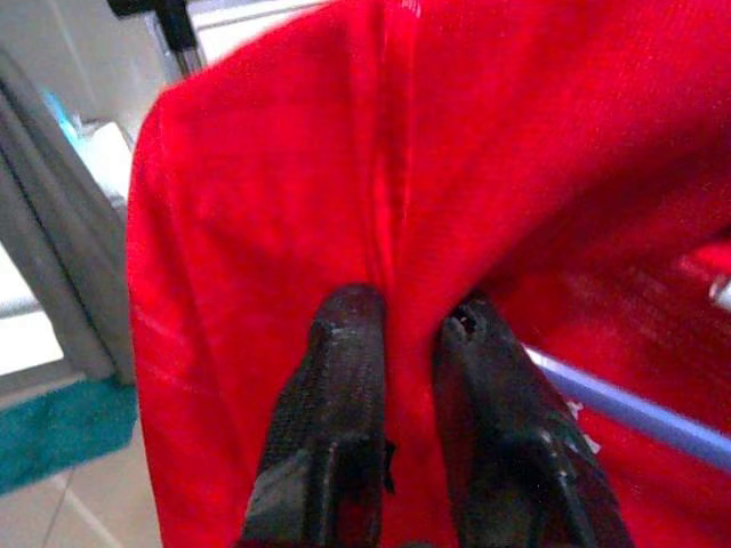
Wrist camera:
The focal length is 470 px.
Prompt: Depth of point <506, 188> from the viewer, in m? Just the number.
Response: 0.070

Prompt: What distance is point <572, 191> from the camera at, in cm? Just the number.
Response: 6.9

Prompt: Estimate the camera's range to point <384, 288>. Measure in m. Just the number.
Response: 0.092

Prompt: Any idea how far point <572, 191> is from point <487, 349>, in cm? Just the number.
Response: 2.7

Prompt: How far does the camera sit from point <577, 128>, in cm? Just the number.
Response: 6.4

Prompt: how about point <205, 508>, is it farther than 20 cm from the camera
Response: no

